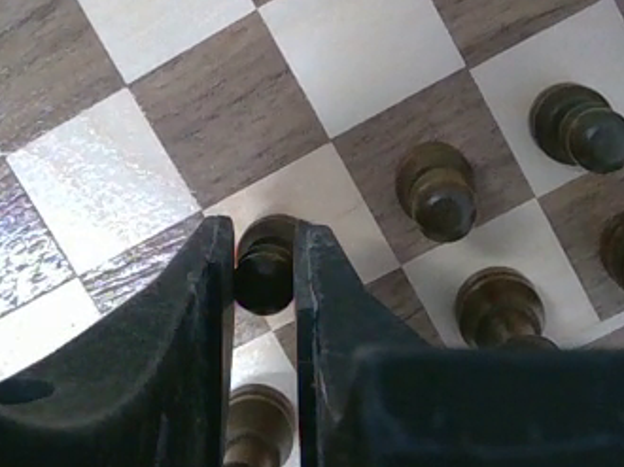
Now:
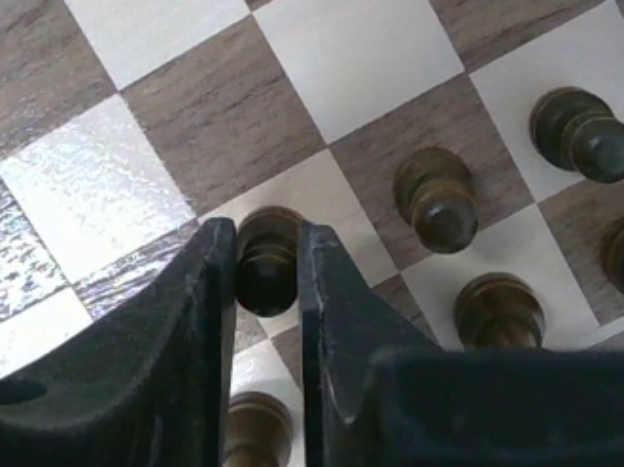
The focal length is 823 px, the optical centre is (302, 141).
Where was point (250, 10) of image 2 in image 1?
[255, 6]
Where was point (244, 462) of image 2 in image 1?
[247, 450]
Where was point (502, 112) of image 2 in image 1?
[502, 107]
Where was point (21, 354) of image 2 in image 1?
[29, 346]
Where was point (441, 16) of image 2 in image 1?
[442, 12]
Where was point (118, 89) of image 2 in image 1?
[126, 83]
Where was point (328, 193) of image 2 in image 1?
[330, 187]
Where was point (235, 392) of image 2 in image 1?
[238, 386]
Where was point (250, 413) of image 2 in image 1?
[254, 403]
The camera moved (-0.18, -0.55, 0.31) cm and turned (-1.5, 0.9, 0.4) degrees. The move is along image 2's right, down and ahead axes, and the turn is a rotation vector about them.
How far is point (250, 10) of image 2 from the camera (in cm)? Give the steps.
In image 1: (255, 6)
Lens distortion: small
With the camera's turn undone = (255, 6) rotated by (1.5, -0.9, -0.4) degrees = (241, -16)
Shift in y = -16 − 10 = -26 px
Pixels from centre = -16 − 141 = -157 px
Depth = (focal length × move down − pixels from centre × move ahead) / shift = (823 × (-0.55) − (-157) × 0.31) / (-26) = (-452.65 − (-48.67)) / (-26) = -403.98 / (-26) = 15.5 cm
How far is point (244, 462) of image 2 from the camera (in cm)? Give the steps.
In image 1: (247, 450)
Lens distortion: small
With the camera's turn undone = (247, 450) rotated by (1.5, -0.9, -0.4) degrees = (237, 426)
Shift in y = 426 − 462 = -36 px
Pixels from centre = 426 − 141 = 285 px
Depth = (focal length × move down − pixels from centre × move ahead) / shift = (823 × (-0.55) − 285 × 0.31) / (-36) = (-452.65 − 88.35) / (-36) = -541 / (-36) = 15.0 cm
